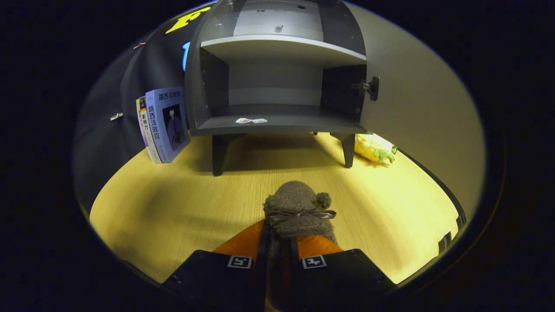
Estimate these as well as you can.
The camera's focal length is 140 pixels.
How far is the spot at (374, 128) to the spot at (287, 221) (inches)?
10.0 in.
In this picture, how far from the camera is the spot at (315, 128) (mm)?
250 mm.
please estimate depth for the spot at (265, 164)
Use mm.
340 mm.
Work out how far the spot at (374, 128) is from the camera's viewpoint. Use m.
0.232 m.
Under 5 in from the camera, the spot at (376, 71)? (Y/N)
N.
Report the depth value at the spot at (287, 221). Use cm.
12.1 cm.
